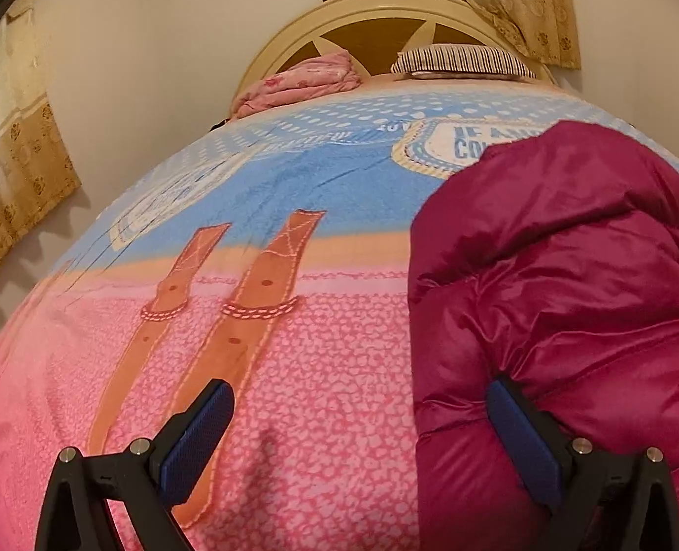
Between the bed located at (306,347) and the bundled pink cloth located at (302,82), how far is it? About 51.0 inches.
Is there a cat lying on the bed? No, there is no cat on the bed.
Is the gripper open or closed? The gripper is open.
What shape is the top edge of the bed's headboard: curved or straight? Curved
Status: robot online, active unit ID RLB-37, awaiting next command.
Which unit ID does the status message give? Unit ID RLB-37
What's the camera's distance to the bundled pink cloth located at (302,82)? About 43.7 inches.
